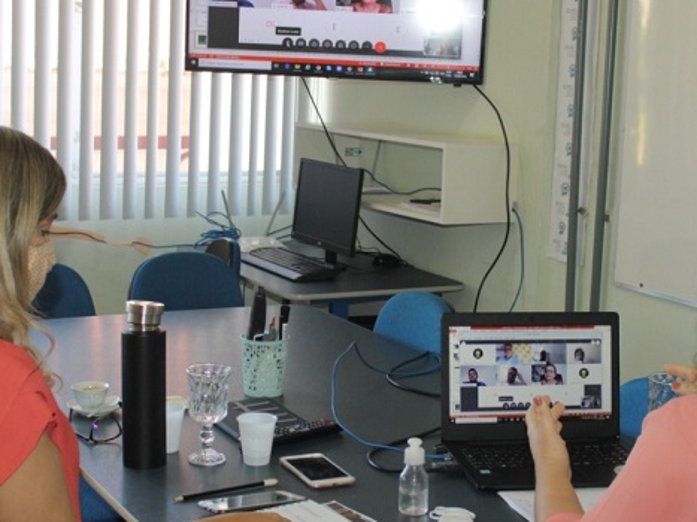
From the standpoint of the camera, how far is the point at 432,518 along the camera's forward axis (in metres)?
2.00

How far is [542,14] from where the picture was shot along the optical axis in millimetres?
4088

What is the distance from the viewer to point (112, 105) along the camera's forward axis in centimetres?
488

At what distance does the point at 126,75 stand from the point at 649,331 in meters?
2.43

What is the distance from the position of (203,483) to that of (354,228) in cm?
246

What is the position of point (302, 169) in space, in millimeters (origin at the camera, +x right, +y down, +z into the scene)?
(-190, -379, 4940)

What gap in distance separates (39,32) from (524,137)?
194cm

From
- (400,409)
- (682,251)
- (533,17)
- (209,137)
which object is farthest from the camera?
(209,137)

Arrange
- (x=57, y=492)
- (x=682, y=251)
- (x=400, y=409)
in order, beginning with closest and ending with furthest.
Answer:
(x=57, y=492) < (x=400, y=409) < (x=682, y=251)

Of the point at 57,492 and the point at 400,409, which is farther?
the point at 400,409

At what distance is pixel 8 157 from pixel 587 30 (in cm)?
255

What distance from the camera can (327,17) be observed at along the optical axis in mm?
4325

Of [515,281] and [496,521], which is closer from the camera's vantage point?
[496,521]

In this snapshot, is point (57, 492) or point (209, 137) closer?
point (57, 492)

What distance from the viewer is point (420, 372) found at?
2.97 m

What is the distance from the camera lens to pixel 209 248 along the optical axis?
463 cm

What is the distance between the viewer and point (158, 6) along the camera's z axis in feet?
16.1

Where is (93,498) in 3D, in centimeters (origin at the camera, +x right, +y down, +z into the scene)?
(-62, 58, 293)

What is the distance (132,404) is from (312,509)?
0.44m

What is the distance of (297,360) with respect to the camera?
3039mm

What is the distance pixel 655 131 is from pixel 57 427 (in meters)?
2.38

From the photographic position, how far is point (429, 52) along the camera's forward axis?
4302 mm

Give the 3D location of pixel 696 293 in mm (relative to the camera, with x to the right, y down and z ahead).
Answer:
(1007, 93, 3421)
